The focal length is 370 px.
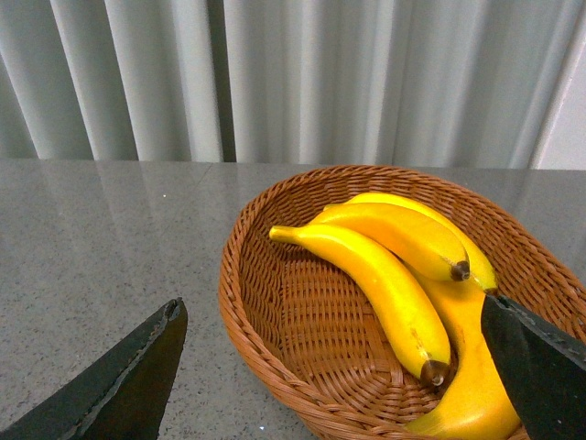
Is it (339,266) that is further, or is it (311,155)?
(311,155)

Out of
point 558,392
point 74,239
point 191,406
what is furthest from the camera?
point 74,239

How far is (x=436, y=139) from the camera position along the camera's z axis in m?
0.643

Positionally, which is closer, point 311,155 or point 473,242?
point 473,242

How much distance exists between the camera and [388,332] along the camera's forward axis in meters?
0.256

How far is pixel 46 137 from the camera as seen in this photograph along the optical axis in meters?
0.646

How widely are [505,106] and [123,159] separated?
0.682 meters

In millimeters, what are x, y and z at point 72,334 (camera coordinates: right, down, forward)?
(-183, 91, 299)

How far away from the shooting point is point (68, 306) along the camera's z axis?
327 mm

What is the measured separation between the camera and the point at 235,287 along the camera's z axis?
0.249m

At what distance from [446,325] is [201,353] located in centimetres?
18.7

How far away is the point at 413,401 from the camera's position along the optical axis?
24.2cm

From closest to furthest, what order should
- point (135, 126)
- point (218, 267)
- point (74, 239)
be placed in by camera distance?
point (218, 267) → point (74, 239) → point (135, 126)

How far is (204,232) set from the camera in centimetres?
43.8

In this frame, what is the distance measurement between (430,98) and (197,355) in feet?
1.804

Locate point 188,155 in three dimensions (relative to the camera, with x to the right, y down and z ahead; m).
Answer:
(-0.200, -0.131, 0.690)

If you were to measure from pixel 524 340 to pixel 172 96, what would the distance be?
2.202ft

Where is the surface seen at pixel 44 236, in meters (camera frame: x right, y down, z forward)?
(-0.298, 0.014, 0.431)

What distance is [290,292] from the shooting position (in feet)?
1.075

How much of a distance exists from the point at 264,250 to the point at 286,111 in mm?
370

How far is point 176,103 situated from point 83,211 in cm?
26.7

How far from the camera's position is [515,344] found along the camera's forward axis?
0.084 meters

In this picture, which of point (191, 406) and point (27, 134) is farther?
point (27, 134)
